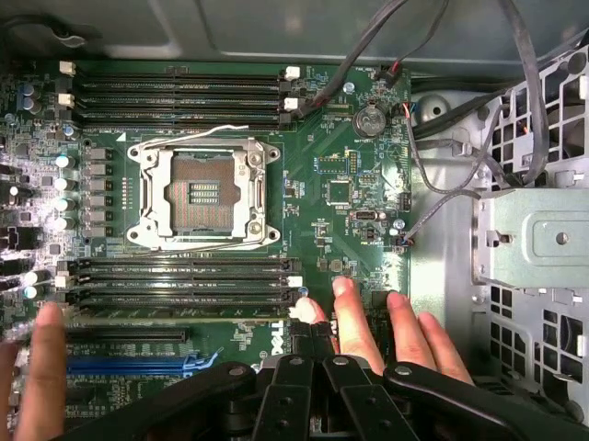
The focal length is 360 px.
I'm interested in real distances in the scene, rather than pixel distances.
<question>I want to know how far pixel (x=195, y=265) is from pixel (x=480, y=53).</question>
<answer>9.4 in</answer>
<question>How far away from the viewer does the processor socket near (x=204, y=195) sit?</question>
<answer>9.7 in</answer>
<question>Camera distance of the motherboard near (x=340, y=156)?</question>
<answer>9.9 in</answer>
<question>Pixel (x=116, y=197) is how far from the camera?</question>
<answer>9.7 in</answer>
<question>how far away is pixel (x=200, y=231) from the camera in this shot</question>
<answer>9.7 in</answer>
